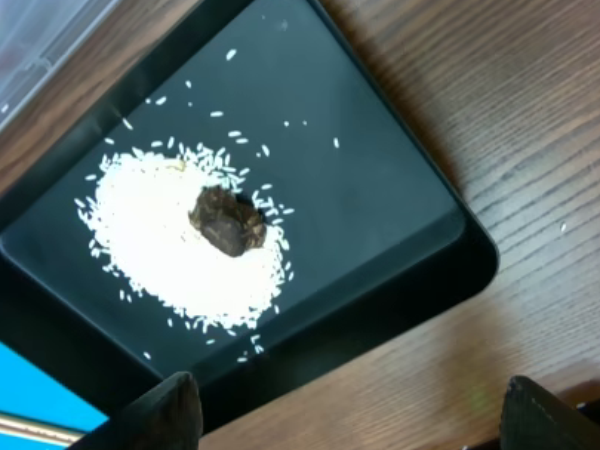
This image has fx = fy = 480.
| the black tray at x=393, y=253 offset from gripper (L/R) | 2.6 cm to the right. |
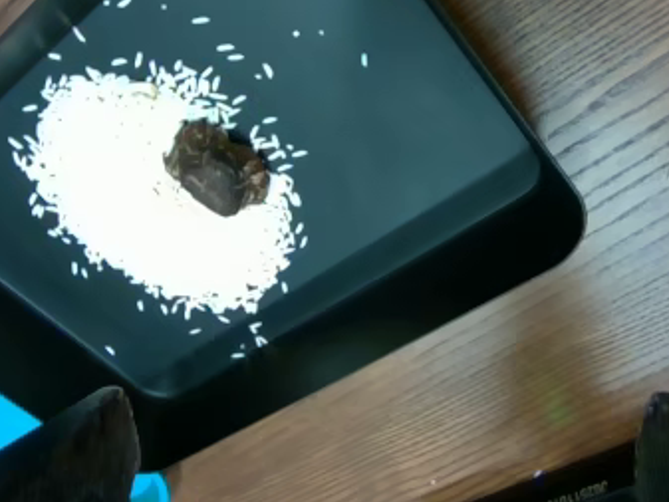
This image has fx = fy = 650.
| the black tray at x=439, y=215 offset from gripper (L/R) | 2.4 cm to the right. |
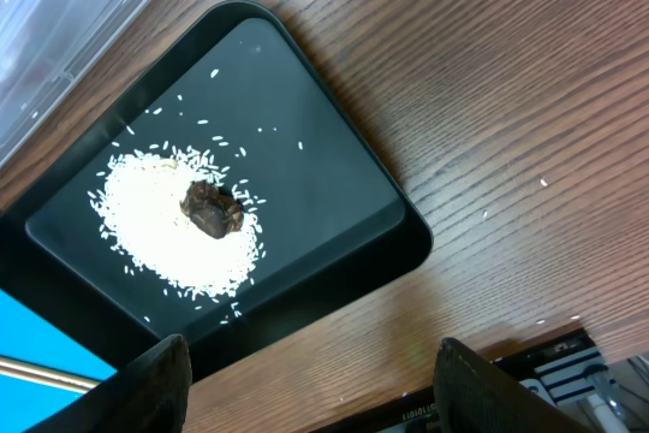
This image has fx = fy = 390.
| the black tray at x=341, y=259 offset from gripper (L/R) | 2.3 cm to the right. |
